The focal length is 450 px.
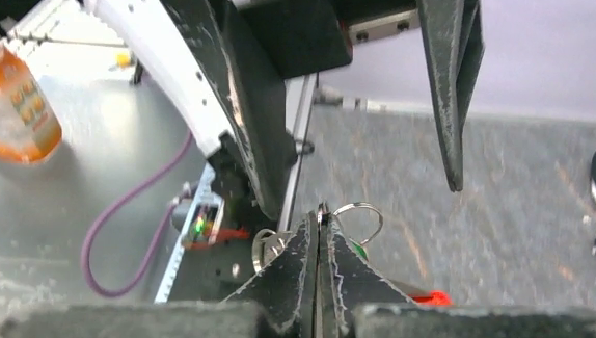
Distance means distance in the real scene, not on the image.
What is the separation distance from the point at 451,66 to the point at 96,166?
582mm

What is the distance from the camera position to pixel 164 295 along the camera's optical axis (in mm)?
498

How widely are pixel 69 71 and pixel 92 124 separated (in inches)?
6.26

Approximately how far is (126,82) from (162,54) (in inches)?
14.27

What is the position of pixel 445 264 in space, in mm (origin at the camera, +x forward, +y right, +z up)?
(518, 175, -113)

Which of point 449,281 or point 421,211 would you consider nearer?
point 449,281

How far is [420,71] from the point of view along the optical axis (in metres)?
0.743

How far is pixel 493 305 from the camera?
0.481m

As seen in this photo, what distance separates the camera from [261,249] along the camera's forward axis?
533 mm

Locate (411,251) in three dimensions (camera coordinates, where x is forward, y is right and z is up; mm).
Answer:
(531, 137, -99)

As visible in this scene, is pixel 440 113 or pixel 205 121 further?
pixel 205 121

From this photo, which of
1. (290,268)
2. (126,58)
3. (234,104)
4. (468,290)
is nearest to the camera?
(290,268)

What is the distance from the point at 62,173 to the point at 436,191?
50.6 centimetres

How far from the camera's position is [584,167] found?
0.615 meters

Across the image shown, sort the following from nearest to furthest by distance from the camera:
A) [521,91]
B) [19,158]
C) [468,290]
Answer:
[468,290] < [19,158] < [521,91]

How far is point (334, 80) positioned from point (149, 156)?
1.083ft

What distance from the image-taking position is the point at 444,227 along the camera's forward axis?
55.3 centimetres

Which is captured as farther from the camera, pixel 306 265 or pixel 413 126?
pixel 413 126

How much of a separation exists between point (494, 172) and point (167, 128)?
480 millimetres

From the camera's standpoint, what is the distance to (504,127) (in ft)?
2.216

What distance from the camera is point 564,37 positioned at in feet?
2.159

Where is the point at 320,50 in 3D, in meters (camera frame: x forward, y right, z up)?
(0.213, 0.011, 0.056)

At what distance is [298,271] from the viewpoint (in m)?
0.094
